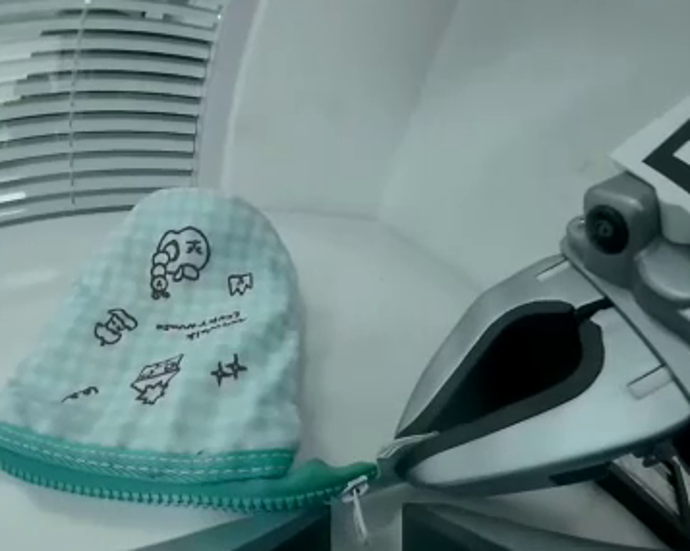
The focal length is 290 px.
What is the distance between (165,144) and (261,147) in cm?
13.7

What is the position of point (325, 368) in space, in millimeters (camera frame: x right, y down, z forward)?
(-14, 62, 191)

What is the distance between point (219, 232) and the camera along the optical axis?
0.185 meters

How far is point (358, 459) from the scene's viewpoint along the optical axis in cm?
13.2

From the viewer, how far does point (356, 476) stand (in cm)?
10.0

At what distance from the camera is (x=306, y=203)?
0.526 metres

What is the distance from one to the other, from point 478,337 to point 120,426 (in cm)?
15.9

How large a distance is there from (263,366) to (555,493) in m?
0.218

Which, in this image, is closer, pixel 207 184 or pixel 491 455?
pixel 491 455

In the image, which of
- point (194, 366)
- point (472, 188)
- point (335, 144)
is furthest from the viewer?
point (335, 144)

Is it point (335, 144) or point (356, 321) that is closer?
point (356, 321)

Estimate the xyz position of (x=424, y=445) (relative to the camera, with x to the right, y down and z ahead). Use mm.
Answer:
(31, 66, 98)

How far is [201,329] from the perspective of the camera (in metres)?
0.156

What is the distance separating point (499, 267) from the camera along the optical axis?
383mm

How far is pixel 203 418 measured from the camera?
0.359ft

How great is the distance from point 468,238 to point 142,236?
399 millimetres

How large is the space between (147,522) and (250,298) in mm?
129

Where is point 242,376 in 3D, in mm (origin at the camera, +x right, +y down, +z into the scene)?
(-51, 47, 133)

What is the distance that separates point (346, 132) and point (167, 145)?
27.5 centimetres

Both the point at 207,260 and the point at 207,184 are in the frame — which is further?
the point at 207,184

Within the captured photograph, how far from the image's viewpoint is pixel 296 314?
183 millimetres

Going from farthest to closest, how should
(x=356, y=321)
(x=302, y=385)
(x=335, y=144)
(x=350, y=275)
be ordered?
(x=335, y=144)
(x=350, y=275)
(x=356, y=321)
(x=302, y=385)

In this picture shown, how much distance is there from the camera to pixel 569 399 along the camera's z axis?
76 mm
